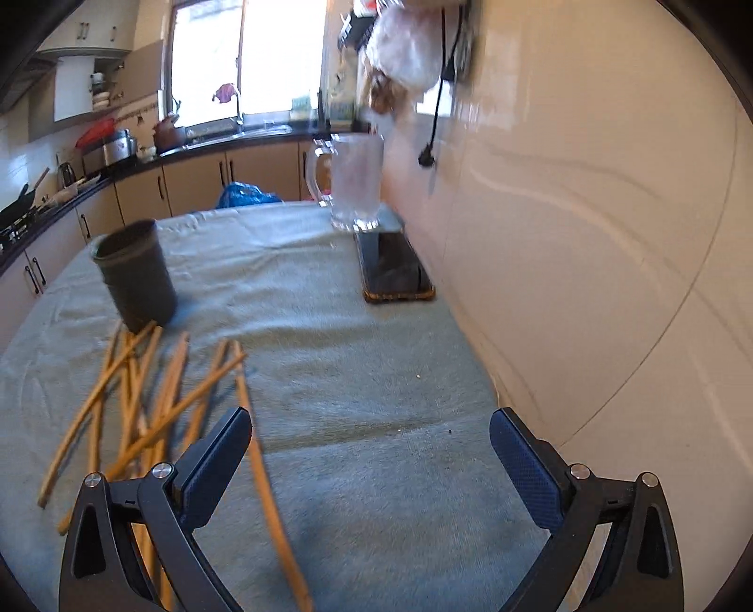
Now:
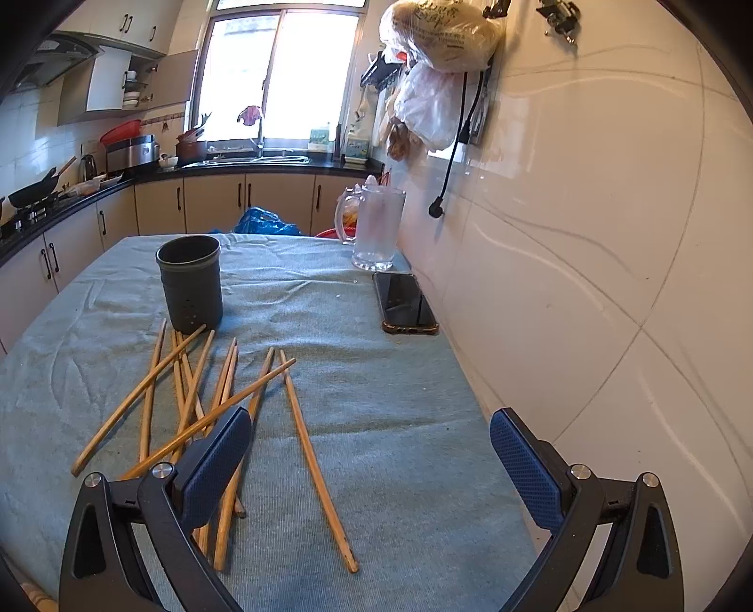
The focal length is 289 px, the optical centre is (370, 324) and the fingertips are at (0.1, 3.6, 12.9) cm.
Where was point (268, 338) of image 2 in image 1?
[224, 327]
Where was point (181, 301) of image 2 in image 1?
[125, 298]
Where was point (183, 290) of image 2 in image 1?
[124, 285]
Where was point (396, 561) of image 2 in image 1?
out of view
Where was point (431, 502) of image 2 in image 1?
[426, 539]
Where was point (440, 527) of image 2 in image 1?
[440, 571]
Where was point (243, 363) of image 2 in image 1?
[193, 362]
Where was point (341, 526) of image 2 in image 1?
[303, 576]
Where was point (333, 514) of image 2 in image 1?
[293, 561]
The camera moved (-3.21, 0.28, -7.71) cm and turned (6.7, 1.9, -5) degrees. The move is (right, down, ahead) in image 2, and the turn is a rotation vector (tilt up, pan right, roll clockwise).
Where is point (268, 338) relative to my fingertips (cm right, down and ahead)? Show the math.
In image 1: (224, 327)
Lens distortion: too large to triangulate
Estimated depth ≈ 32.9 cm
Right of the camera ≈ -12.1 cm
Down from the camera ≈ 1.6 cm
Offset = (right, down, depth) − fingertips = (-12.1, 1.6, 32.9) − (0.1, 3.6, 12.9) = (-12.2, -2.0, 20.0) cm
Between the fingers? no
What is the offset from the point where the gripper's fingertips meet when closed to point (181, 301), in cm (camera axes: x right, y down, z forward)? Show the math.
In image 1: (125, 298)
Lens distortion: too large to triangulate
Estimated depth ≈ 27.6 cm
Right of the camera ≈ -21.4 cm
Down from the camera ≈ -2.6 cm
Offset = (right, down, depth) − fingertips = (-21.4, -2.6, 27.6) − (0.1, 3.6, 12.9) = (-21.5, -6.2, 14.7) cm
Between the fingers? no
